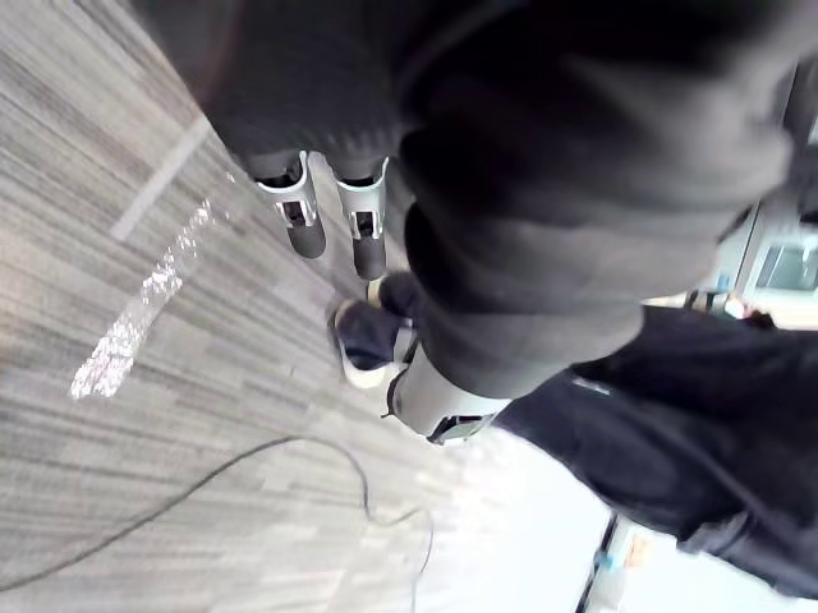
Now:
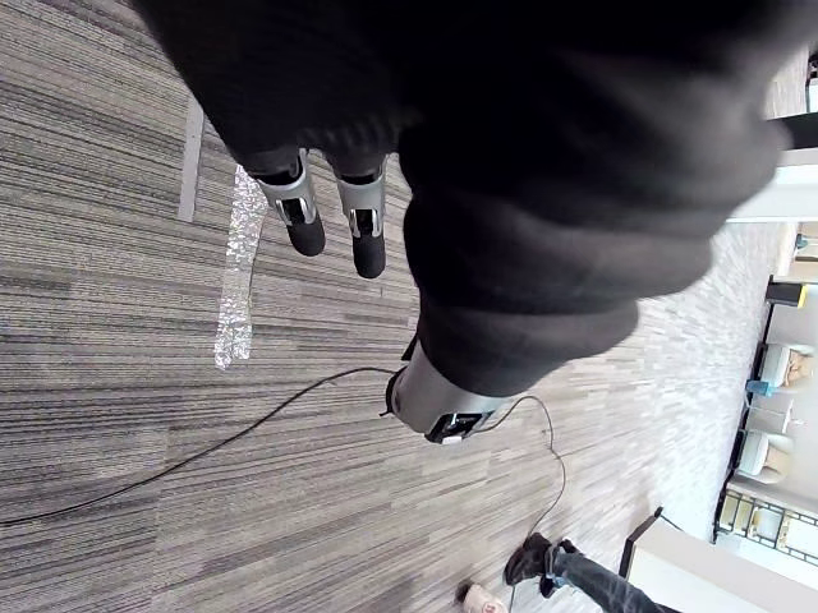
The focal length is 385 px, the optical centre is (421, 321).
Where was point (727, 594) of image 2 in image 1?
out of view
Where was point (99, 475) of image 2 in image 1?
out of view
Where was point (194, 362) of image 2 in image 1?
[45, 381]
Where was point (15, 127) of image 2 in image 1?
out of view
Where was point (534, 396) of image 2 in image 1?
[413, 520]
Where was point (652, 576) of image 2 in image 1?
out of view
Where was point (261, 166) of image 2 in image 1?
on the gripper
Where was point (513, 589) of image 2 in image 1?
out of view
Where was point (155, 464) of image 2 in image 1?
out of view
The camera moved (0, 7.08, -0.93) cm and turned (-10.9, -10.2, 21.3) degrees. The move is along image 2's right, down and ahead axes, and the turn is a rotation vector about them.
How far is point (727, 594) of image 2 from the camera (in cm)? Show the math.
In image 1: out of view, so can't triangulate
Depth ≈ 221.5 cm
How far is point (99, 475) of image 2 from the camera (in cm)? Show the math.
In image 1: out of view, so can't triangulate
Depth ≈ 55.2 cm
